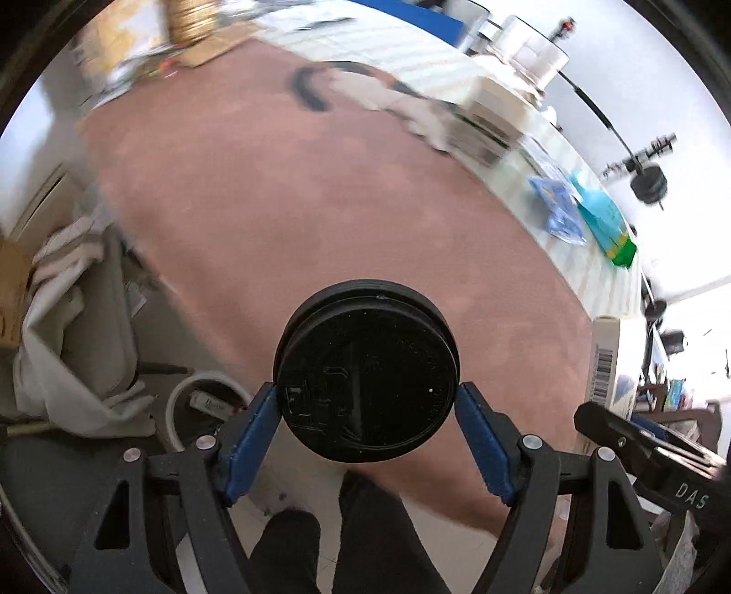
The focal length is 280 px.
### Range to the round black cup lid seen at (365, 370)? No need to be exact. Answer in a sentence.
The distance from the camera to the round black cup lid seen at (365, 370) is 105 mm.

### Range to the white-rimmed bin seen at (201, 406)? No need to be exact. Answer in a sentence.
The distance from the camera to the white-rimmed bin seen at (201, 406) is 582 mm.

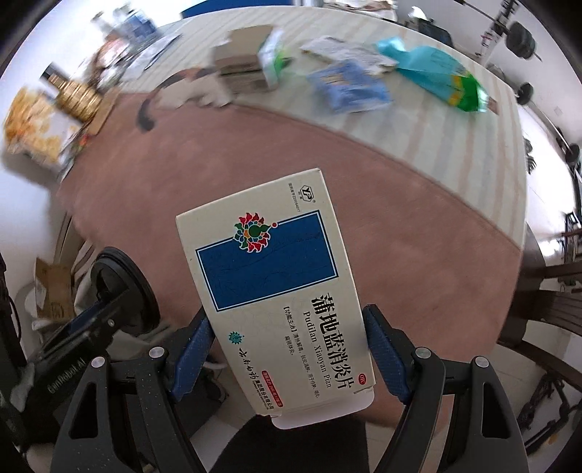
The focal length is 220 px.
### Range to the pink mat seen at (291, 160)? No need to be exact. Answer in a sentence.
The distance from the camera to the pink mat seen at (291, 160) is 230 mm.

### Range to the open carton seen at (254, 62)? No need to be exact. Answer in a sentence.
The distance from the camera to the open carton seen at (254, 62) is 210 mm.

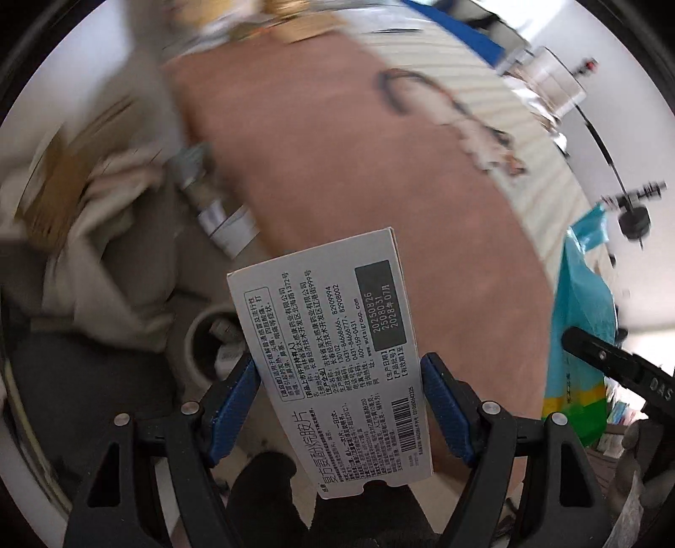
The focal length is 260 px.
### Range to the grey bin-like container seen at (198, 337)? No need to be exact. Answer in a sentence.
The distance from the camera to the grey bin-like container seen at (198, 337) is 623 mm.

### Range to the round reddish-brown table seen at (379, 177)? No need to be exact. Answer in a sentence.
The distance from the camera to the round reddish-brown table seen at (379, 177) is 273 mm.

